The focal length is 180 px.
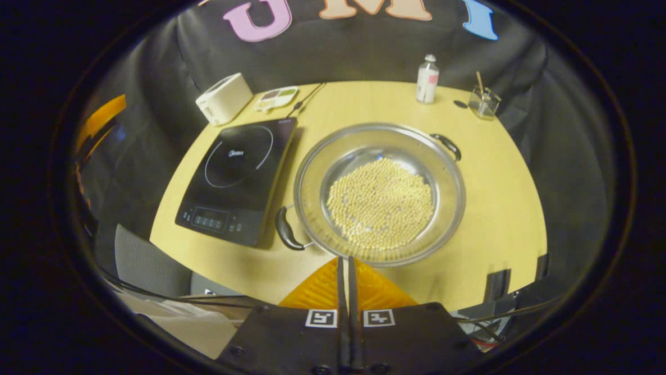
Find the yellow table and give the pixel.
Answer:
(505, 165)

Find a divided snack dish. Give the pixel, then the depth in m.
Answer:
(278, 96), 0.567 m

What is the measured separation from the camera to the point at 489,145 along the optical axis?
0.34 metres

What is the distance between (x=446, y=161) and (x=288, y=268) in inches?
13.58

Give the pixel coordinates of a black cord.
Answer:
(300, 103)

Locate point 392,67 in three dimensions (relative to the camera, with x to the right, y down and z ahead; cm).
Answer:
(21.0, -49.9, 49.1)

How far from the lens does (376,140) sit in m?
0.34

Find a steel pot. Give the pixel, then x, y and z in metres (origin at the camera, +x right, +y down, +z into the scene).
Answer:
(380, 193), at (0.086, 0.012, 0.316)

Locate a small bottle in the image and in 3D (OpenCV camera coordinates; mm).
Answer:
(427,79), at (266, -351, 373)

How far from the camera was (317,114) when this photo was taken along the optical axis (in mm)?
486

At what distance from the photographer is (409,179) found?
31.5 cm

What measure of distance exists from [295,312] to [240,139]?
44.1 centimetres

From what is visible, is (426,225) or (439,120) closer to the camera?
(426,225)

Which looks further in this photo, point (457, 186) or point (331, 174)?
point (331, 174)

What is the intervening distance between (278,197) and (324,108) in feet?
1.11

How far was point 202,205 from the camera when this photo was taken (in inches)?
11.98

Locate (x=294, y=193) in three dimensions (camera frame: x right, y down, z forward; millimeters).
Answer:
(-59, 10, 271)

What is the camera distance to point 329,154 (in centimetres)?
32.8

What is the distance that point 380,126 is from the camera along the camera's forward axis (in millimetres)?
322

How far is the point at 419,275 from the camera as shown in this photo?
0.754 feet

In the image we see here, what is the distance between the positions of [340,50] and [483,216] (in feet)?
2.28

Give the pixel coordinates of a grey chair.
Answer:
(146, 263)

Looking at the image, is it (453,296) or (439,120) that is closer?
(453,296)
